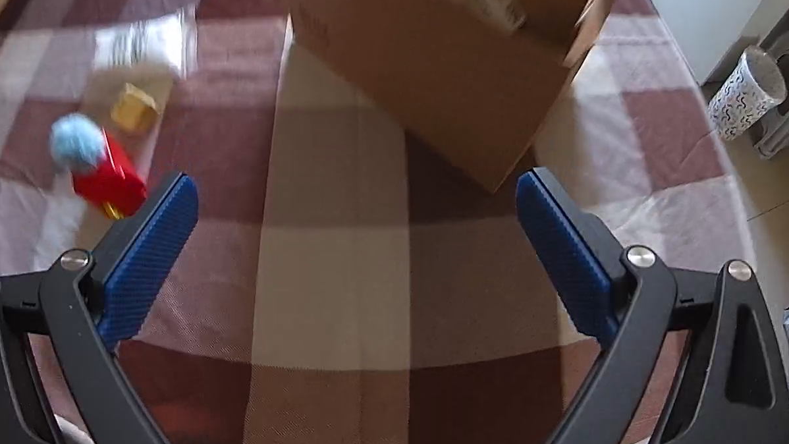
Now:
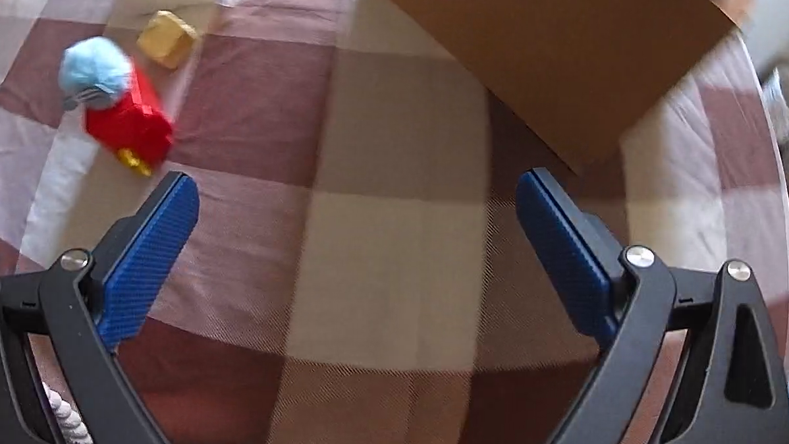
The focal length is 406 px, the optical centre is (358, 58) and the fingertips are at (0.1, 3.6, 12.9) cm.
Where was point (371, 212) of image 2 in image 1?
[310, 240]
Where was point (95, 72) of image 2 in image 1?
[77, 143]
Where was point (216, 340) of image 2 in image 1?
[194, 355]
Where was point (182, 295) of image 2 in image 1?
[165, 319]
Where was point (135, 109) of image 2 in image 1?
[113, 171]
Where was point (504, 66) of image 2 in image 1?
[414, 110]
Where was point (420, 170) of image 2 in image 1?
[349, 202]
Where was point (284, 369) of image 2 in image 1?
[251, 375]
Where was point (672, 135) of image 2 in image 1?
[591, 143]
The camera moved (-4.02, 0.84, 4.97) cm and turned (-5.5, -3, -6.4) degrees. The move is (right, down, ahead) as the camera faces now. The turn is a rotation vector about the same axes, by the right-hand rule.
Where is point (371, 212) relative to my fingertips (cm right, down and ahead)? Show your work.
Same point in image 1: (310, 240)
Lens distortion: too large to triangulate
Depth ≈ 22.4 cm
Right of the camera ≈ 0.8 cm
Down from the camera ≈ 9.0 cm
Offset = (right, down, depth) − fingertips = (0.8, 9.0, 22.4) − (0.1, 3.6, 12.9) = (0.7, 5.4, 9.5) cm
If I closed now, would that point be between the fingertips? no
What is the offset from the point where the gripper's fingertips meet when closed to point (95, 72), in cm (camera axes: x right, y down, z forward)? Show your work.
Same point in image 1: (77, 143)
Lens distortion: too large to triangulate
Depth ≈ 19.0 cm
Right of the camera ≈ -14.5 cm
Down from the camera ≈ 0.8 cm
Offset = (right, down, depth) − fingertips = (-14.5, 0.8, 19.0) − (0.1, 3.6, 12.9) = (-14.6, -2.8, 6.1) cm
If I closed now, would that point be between the fingertips? no
